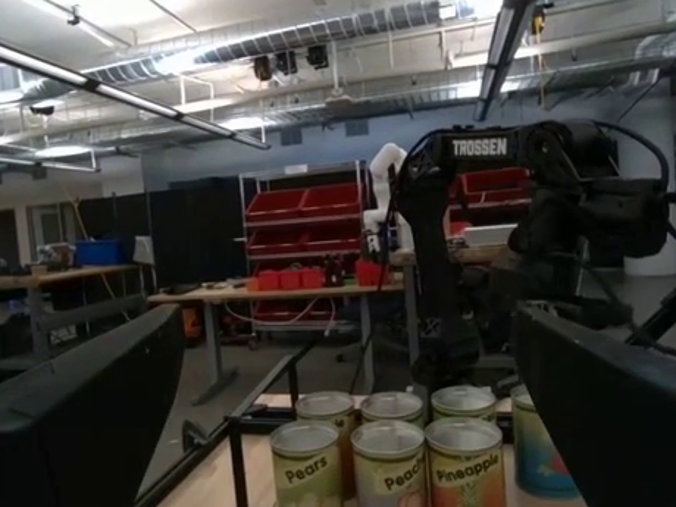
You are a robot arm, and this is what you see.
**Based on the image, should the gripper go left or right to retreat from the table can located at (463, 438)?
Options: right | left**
left

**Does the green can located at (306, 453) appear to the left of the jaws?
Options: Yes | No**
Yes

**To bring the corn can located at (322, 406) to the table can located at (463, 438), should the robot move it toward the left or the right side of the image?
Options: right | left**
right

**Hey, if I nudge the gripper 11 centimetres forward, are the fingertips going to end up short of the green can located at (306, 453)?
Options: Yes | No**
Yes

